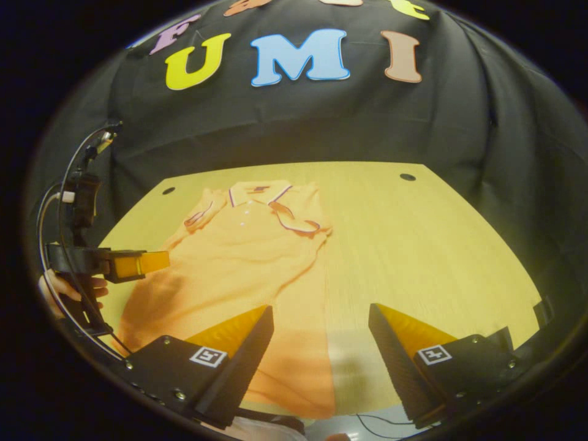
[INFO] camera distance pixel [339, 162] minus pixel [409, 184]: 169 millimeters
[INFO] nearer to lens (pixel [448, 184] / pixel [305, 239]): pixel [305, 239]
[INFO] Euclidean pixel [409, 184]–pixel [305, 239]: 389 millimeters
[INFO] pixel [440, 266] depth (from camera): 258 millimeters
[INFO] measured distance pixel [223, 151] to pixel [213, 124]: 139 millimeters
[INFO] pixel [213, 124] depth value: 636 millimeters
